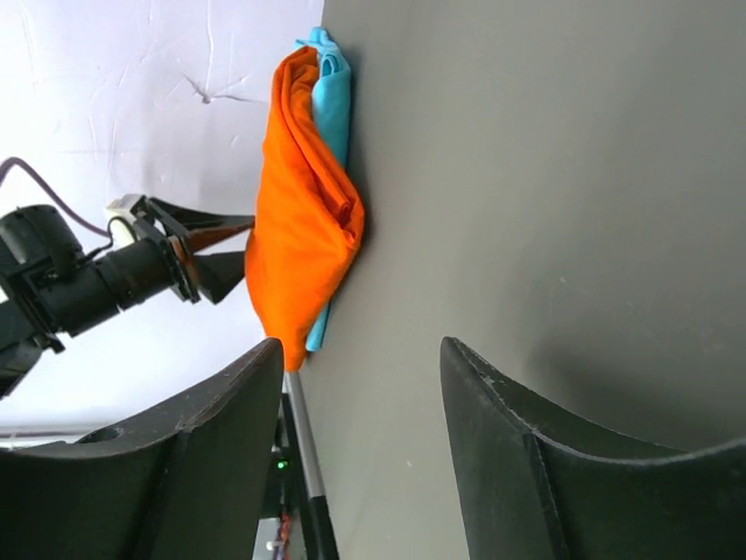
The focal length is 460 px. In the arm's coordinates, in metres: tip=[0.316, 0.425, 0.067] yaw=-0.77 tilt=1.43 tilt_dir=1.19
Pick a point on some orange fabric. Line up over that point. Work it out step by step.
Orange fabric: at (304, 239)
Spot straight below the gripper: (494, 354)
Error right in the image ≈ -0.158 m
Error up in the image ≈ 0.099 m
Image right, in the arm's axes = (cos(yaw), sin(yaw)) = (cos(-0.77), sin(-0.77)) = (0.718, -0.696)
Image up, in the arm's axes = (-sin(yaw), cos(yaw)) = (0.696, 0.718)
Move = error right * image right + error up * image up = -0.158 * (0.718, -0.696) + 0.099 * (0.696, 0.718) = (-0.045, 0.181) m
Goal = tip + move = (0.316, 0.425) + (-0.045, 0.181) = (0.271, 0.606) m
Distance to move = sqrt((-0.045)^2 + 0.181^2) = 0.187 m
Lined up before the move (within 0.02 m)? 0.187 >= 0.02, so no
